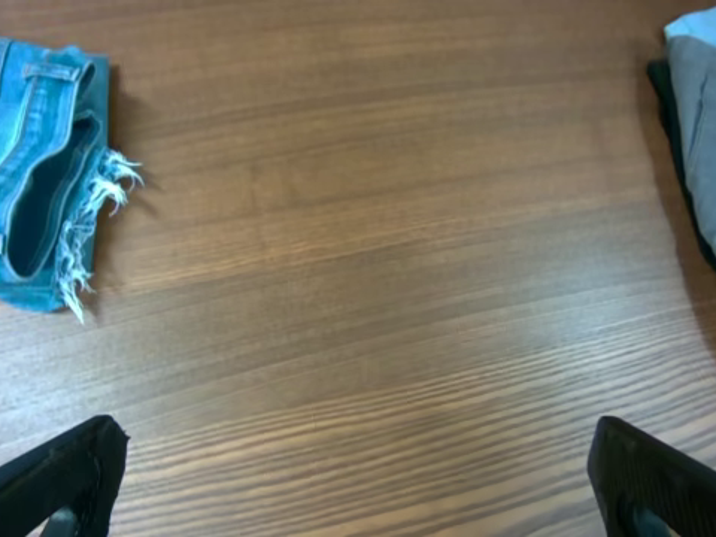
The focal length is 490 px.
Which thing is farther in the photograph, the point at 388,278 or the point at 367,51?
the point at 367,51

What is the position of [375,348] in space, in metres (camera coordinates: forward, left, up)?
(0.417, -0.015, -0.069)

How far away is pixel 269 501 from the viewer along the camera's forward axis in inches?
14.59

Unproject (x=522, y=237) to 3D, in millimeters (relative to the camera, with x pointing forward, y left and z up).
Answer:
(471, -161, 30)

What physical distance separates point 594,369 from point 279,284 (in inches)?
11.75

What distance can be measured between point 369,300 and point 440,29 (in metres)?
0.318

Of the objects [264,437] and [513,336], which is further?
[513,336]

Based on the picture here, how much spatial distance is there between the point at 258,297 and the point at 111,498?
0.324m

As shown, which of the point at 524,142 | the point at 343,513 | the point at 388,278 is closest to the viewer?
the point at 343,513

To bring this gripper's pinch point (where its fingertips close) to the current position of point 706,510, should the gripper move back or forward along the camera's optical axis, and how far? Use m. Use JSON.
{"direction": "back", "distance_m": 0.031}

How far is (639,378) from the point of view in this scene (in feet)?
1.473

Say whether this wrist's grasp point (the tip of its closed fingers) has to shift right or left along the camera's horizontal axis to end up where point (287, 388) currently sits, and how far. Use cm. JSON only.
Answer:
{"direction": "left", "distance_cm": 5.8}

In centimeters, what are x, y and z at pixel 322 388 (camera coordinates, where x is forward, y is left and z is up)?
(40.1, 2.9, -9.9)

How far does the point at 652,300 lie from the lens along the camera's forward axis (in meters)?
0.474

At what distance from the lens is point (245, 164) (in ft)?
1.465

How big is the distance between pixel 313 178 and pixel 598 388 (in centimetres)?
32.6

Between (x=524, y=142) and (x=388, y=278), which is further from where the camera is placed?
(x=524, y=142)

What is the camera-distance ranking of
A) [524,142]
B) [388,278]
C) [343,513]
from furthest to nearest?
[524,142] → [388,278] → [343,513]

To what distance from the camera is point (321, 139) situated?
46.7cm

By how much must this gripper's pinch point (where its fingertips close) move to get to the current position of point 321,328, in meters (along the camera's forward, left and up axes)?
(0.320, 0.031, -0.018)

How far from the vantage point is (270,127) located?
1.515 ft

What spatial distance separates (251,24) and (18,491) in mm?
511

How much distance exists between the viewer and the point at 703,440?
0.442 metres

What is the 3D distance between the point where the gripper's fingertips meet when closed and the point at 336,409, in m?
0.314

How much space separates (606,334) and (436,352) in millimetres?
171

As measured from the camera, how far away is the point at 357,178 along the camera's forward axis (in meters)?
0.461

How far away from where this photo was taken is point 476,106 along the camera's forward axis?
507 mm
